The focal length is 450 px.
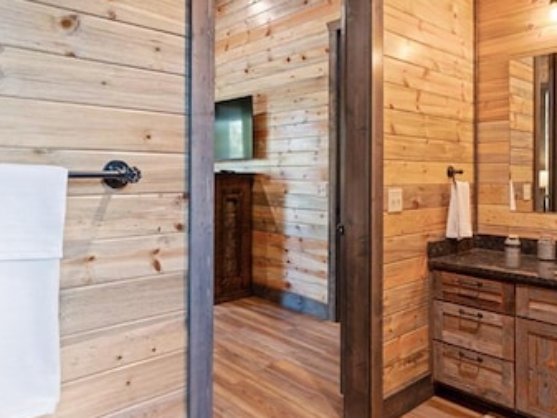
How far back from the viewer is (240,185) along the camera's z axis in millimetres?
4730

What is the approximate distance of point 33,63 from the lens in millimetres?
1221

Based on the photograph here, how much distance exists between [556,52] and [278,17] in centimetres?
259

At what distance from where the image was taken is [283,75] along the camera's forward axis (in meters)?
4.31

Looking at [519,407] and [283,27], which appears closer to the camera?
[519,407]

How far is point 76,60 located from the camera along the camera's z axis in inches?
50.7

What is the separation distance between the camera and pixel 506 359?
2329mm

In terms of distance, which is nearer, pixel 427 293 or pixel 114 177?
pixel 114 177

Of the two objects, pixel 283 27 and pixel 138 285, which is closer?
pixel 138 285

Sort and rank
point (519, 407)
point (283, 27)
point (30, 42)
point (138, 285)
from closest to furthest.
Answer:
point (30, 42) < point (138, 285) < point (519, 407) < point (283, 27)

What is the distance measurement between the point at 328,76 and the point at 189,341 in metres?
2.90

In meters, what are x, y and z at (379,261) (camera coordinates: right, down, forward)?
(0.52, 0.26, 2.30)

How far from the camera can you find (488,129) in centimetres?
282

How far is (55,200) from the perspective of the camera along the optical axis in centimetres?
121

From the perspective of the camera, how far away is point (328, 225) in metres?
4.01

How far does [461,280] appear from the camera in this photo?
8.18 feet

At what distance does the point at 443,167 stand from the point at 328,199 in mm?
1462

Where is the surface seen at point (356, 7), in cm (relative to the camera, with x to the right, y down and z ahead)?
(40, -103, 221)

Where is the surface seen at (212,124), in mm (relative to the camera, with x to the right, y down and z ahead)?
(-226, -296, 1552)

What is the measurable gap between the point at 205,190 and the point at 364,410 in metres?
1.50

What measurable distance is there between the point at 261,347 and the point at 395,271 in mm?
1466

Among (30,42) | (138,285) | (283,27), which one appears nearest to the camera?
(30,42)

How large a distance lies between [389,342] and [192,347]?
125cm
